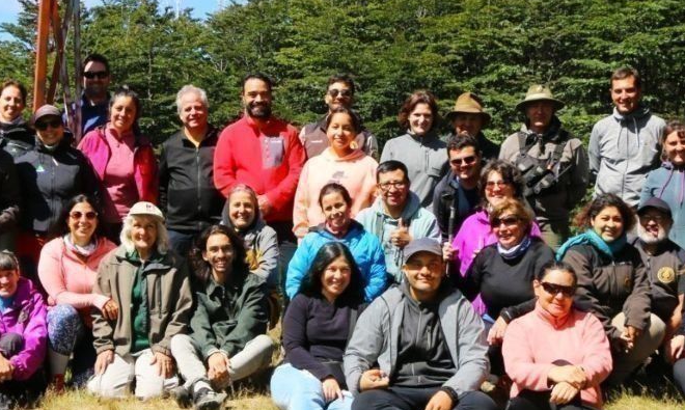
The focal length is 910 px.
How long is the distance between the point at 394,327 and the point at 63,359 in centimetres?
228

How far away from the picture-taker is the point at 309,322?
584cm

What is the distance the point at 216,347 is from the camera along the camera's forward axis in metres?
6.12

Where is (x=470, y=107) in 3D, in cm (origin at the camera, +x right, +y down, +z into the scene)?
(98, -75, 702)

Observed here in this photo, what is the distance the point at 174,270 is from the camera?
6.17 m

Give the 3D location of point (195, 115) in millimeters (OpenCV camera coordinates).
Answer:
(-1092, -663, 6669)

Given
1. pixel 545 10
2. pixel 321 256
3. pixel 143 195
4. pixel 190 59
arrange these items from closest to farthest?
pixel 321 256 < pixel 143 195 < pixel 545 10 < pixel 190 59

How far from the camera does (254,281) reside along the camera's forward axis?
619cm

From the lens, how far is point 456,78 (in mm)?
18374

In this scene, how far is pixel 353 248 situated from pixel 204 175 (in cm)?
143

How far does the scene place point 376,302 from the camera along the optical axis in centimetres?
556

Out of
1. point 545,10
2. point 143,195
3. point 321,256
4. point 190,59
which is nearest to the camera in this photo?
point 321,256

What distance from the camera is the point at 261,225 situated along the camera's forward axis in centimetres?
644

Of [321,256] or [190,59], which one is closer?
[321,256]

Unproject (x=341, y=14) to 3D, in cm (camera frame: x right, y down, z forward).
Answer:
(-1, -404, 1903)

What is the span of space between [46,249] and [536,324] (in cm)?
332

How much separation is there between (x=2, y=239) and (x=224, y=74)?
15691mm

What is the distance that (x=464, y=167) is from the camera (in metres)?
6.40

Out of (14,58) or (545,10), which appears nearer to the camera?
(545,10)

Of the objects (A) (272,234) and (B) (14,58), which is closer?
(A) (272,234)

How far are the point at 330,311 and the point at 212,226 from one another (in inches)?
42.8

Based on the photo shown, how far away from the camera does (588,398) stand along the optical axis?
5.31 m

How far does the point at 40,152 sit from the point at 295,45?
15.1 m
